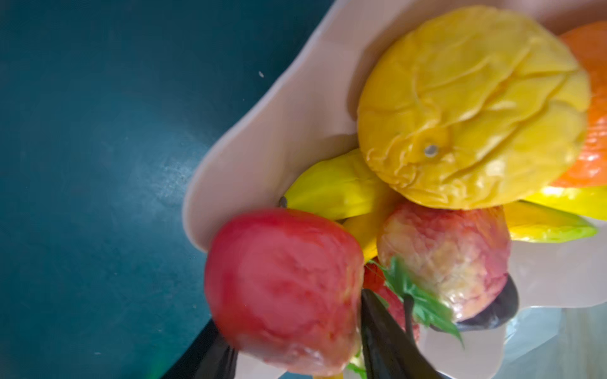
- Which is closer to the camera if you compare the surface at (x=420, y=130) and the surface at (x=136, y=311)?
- Between the surface at (x=420, y=130) and the surface at (x=136, y=311), the one that comes first in depth is the surface at (x=420, y=130).
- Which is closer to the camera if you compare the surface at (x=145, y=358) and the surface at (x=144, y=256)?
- Between the surface at (x=145, y=358) and the surface at (x=144, y=256), the one that comes first in depth is the surface at (x=144, y=256).
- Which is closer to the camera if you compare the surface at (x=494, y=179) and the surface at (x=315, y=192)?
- Between the surface at (x=494, y=179) and the surface at (x=315, y=192), the one that comes first in depth is the surface at (x=494, y=179).
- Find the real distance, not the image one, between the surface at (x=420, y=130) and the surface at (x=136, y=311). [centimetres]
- The straight-line distance between the surface at (x=420, y=130) and the surface at (x=136, y=311) is 21.4 cm.
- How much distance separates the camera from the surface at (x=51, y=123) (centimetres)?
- The surface at (x=51, y=123) lies at roughly 10.3 cm from the camera.
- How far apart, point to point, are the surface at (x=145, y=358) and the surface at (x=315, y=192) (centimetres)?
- The Euclidean distance from the surface at (x=145, y=358) to the surface at (x=315, y=192) measures 21.3 cm.
